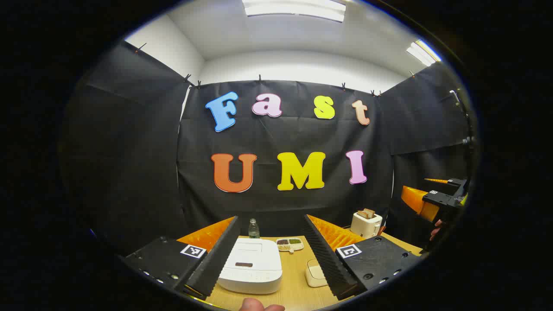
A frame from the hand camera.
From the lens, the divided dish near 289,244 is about twenty-four inches away.
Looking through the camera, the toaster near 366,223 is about twenty-one inches away.
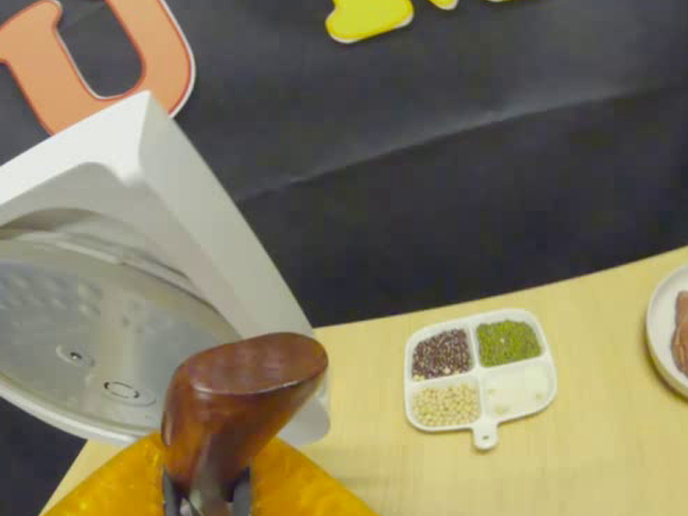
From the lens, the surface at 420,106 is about twenty-two inches away.
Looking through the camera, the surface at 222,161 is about twenty-three inches away.
